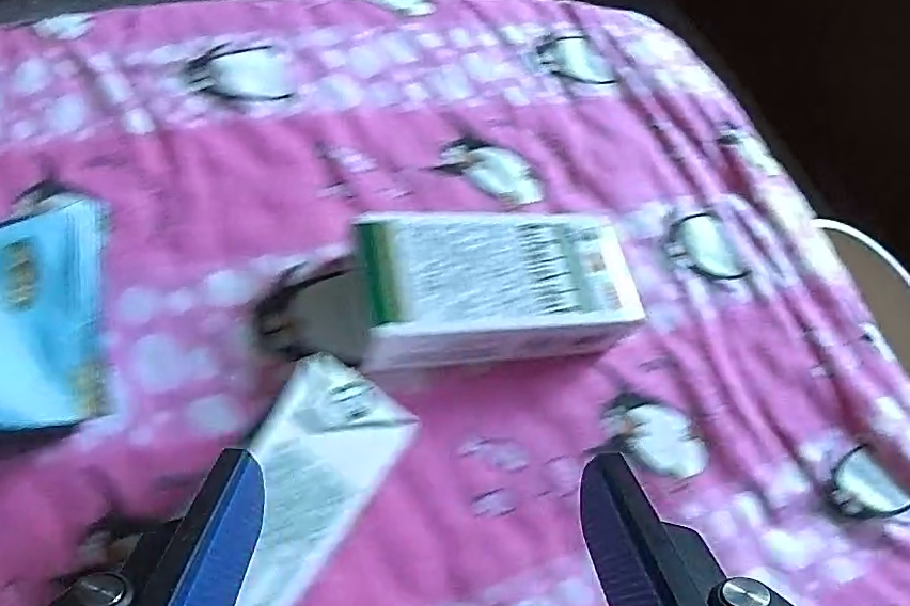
Operator: The small carton at x=456, y=288 — how wide is it in reality? Tell me briefly.
Robot: Somewhere near 55 millimetres.
Operator: Hey, which is nearer the camera, the cloth at x=230, y=133 or the small carton at x=456, y=288? Tell me briefly.
Robot: The small carton is nearer.
